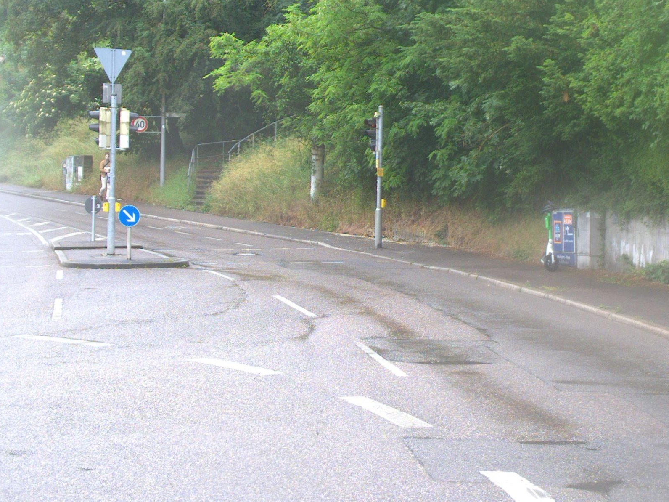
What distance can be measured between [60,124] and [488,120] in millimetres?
39167

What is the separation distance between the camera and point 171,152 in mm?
56329

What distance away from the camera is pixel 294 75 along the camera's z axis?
41.3 meters

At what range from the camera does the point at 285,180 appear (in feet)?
145

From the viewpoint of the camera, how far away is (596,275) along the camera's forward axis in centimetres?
2544

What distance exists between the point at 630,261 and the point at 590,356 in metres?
11.4

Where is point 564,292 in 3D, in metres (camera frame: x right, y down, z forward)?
(3.53, 0.63, 22.06)

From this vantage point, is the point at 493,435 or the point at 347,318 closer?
the point at 493,435

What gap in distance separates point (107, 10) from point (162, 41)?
150 inches

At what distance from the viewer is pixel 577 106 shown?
969 inches

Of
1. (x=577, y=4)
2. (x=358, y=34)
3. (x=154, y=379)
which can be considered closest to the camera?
(x=154, y=379)

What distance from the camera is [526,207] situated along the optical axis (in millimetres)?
31453

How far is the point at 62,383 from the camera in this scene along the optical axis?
1262 centimetres

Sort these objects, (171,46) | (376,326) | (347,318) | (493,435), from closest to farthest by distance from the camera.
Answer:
(493,435) < (376,326) < (347,318) < (171,46)

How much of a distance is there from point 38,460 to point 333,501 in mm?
2218

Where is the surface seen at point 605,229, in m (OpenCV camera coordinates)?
(5.00, -0.40, 26.52)

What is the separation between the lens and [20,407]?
1112cm

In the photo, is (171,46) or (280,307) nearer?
(280,307)

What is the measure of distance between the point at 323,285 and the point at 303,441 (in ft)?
46.3

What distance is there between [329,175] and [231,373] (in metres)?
29.4

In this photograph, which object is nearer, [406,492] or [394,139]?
[406,492]

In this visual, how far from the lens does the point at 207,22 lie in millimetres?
51803

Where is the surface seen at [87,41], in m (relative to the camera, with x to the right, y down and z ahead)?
(-9.62, -8.14, 56.33)
